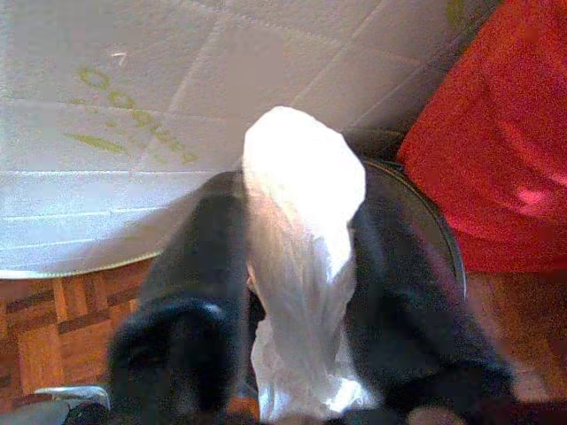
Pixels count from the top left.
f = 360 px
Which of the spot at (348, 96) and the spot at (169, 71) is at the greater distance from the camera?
spot at (348, 96)

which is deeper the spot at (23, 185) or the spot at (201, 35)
spot at (23, 185)

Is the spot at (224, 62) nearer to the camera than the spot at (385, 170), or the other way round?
spot at (224, 62)

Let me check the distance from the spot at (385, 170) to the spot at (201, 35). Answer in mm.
246

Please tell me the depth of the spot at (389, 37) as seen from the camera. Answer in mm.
271

